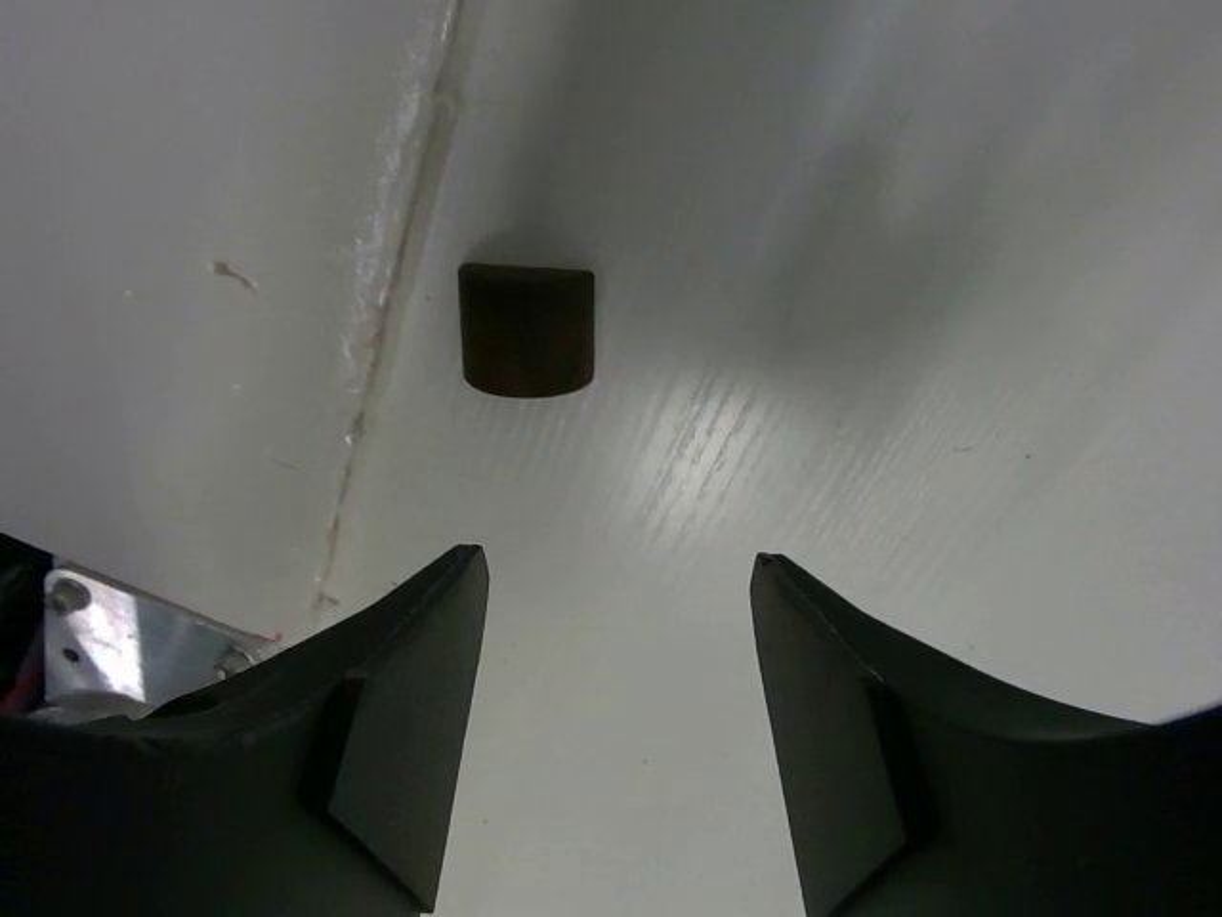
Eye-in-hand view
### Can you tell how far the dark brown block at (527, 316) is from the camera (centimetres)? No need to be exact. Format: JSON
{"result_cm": 18}

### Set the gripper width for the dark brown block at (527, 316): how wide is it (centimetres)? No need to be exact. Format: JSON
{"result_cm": 3}

